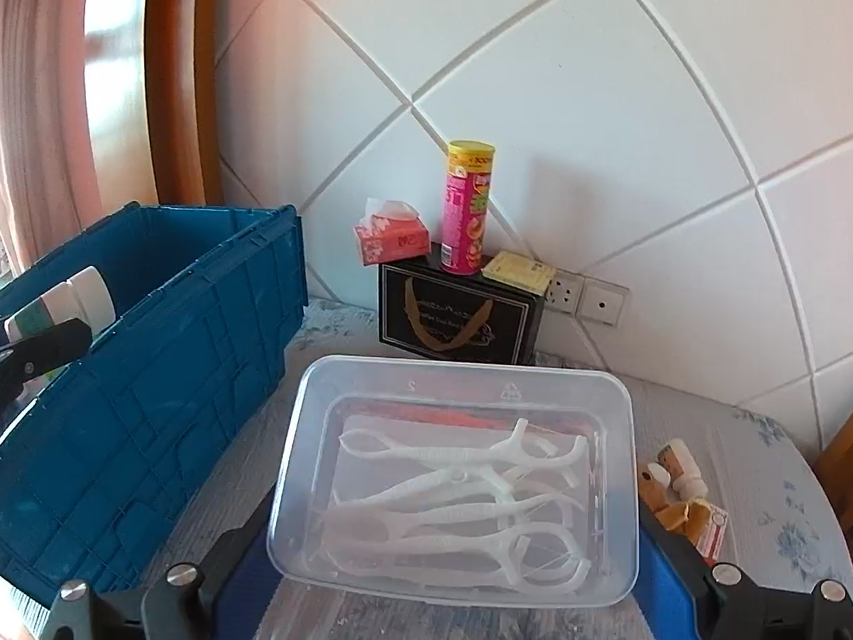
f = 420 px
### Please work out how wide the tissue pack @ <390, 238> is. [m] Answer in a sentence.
To grasp the tissue pack @ <390, 238>, the gripper must open about 0.114 meters.

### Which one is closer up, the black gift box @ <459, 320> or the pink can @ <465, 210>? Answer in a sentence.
Of the pink can @ <465, 210> and the black gift box @ <459, 320>, the one nearer the lens is the pink can.

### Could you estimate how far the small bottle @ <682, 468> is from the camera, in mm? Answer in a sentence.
Relative to the camera, the small bottle @ <682, 468> sits at a depth of 573 millimeters.

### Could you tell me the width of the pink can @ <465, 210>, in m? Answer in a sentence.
A grasp on the pink can @ <465, 210> requires a jaw opening of about 0.066 meters.

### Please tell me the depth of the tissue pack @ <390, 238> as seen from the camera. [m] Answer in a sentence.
The depth of the tissue pack @ <390, 238> is 0.657 meters.

